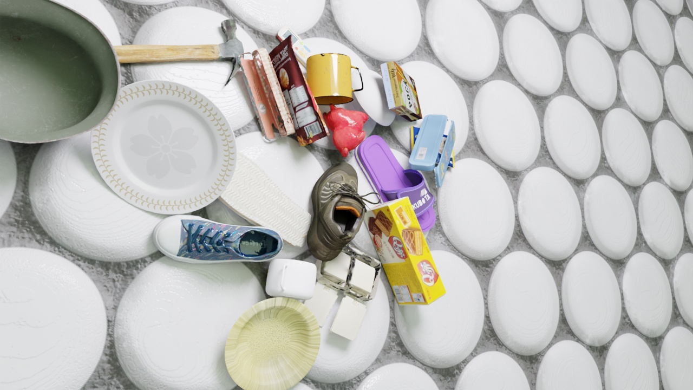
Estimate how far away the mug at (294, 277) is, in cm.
95.1
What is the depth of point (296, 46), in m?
1.102
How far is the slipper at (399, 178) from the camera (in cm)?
114.2
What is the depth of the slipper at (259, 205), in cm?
98.4
